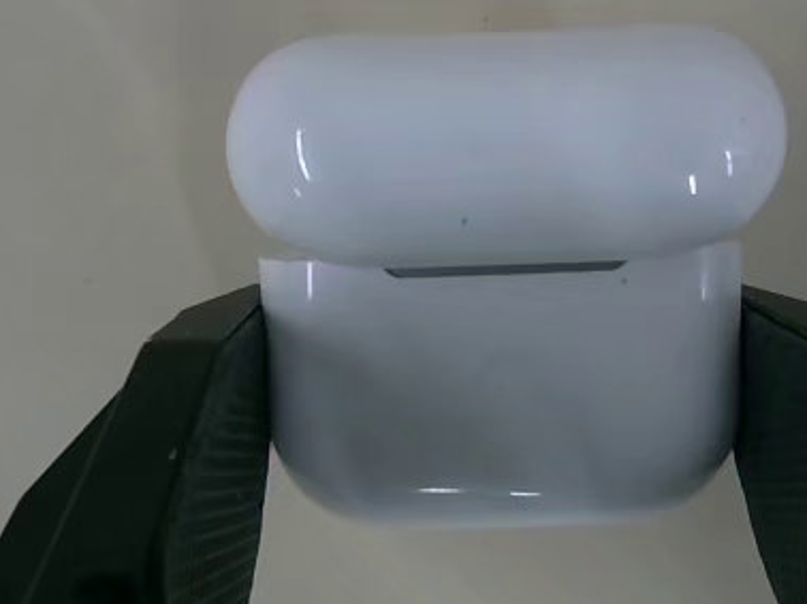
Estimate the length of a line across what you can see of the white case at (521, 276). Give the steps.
Physical span ≈ 4.9 cm
Opposite edges: (261, 285), (741, 269)
Span in pixels = sqrt((741 - 261)^2 + (285 - 269)^2) = 480 px
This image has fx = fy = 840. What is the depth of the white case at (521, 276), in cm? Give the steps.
Depth = focal length * physical span / span in pixels = 840 * 4.9 / 480 = 8.6 cm
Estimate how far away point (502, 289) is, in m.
0.082
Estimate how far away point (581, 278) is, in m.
0.081
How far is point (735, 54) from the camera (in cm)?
7.8
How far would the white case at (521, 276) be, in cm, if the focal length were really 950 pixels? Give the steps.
Depth = focal length * physical span / span in pixels = 950 * 4.9 / 480 = 9.7 cm
